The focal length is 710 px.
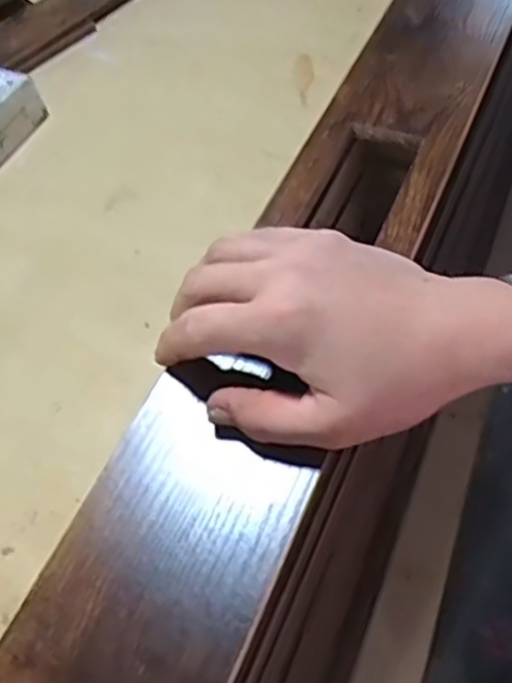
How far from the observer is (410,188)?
370mm

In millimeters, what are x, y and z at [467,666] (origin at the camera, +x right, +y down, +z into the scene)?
(340, 506, 1201)

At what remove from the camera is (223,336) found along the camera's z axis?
0.956 feet

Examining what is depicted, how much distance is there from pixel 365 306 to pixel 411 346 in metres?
0.024

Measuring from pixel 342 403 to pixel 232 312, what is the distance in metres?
0.058

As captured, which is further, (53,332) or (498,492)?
(498,492)

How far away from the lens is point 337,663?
46.7 centimetres

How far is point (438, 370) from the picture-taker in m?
0.289

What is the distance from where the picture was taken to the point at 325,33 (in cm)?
82.5

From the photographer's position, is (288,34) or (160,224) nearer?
(160,224)

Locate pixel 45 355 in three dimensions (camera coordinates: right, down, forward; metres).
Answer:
(-0.182, 0.009, 0.639)

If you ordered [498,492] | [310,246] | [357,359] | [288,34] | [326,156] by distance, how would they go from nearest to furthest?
[357,359] → [310,246] → [326,156] → [288,34] → [498,492]

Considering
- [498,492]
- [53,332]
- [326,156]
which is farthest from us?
[498,492]

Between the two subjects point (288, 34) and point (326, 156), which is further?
point (288, 34)

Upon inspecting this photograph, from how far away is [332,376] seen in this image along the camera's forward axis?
0.281 m

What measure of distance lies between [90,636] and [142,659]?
2.2 centimetres

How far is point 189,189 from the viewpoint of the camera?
71.3 cm

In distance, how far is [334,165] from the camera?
393mm

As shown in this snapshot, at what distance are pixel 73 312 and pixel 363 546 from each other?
33.2 cm

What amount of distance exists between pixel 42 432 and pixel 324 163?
35.4 cm

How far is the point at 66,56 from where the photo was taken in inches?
34.73

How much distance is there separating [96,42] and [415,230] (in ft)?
2.257

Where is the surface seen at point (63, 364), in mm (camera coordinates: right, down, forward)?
(-165, 17, 635)
